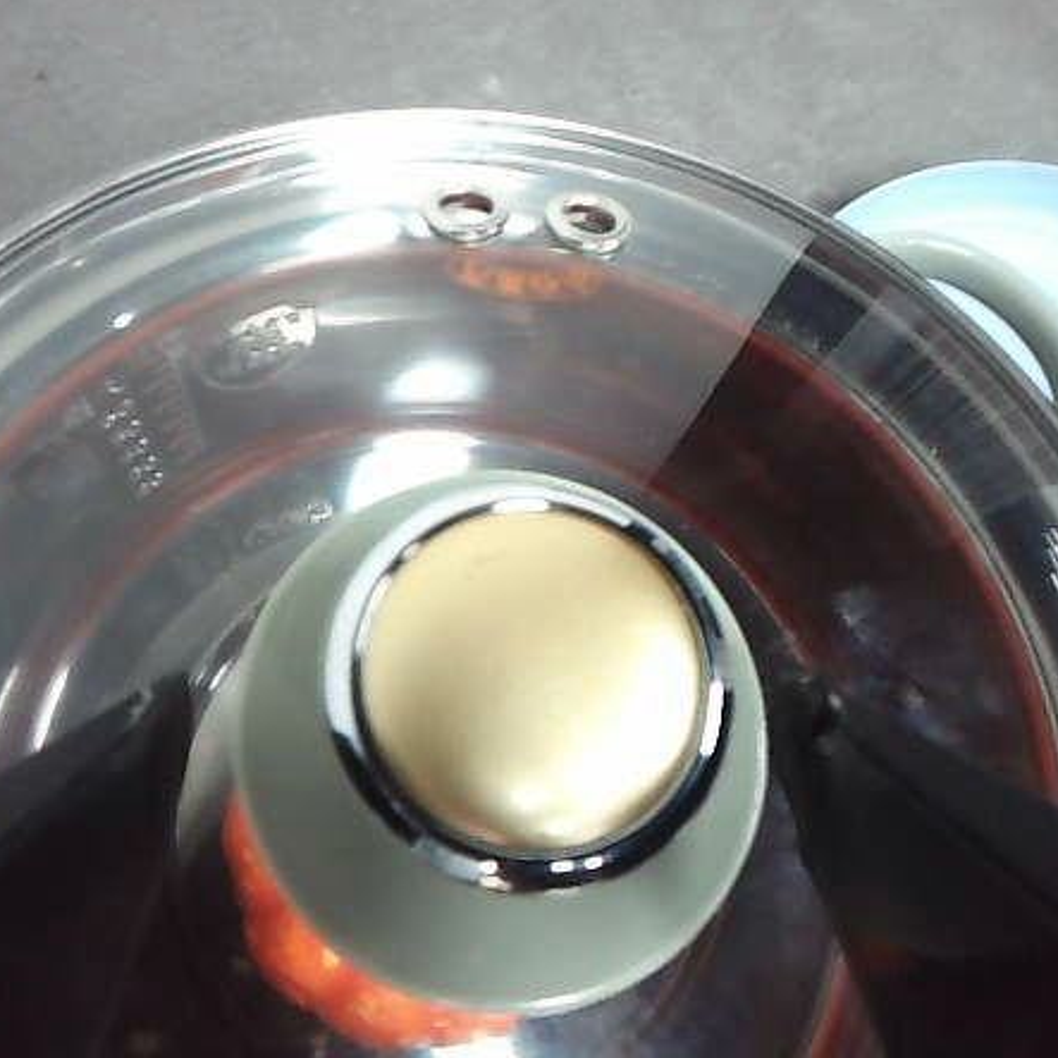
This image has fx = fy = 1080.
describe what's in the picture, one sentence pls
A close view from above of a pot with a clear lid and a pale grey-green knob with a gold-coloured centre, a reddish-orange object showing beneath it, and dark gripper fingers on either side.
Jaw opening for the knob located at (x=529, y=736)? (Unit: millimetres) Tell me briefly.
Maybe 37 mm.
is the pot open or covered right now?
covered
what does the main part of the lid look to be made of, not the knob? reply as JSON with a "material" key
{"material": "glass"}
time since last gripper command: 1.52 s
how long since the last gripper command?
1.52 s
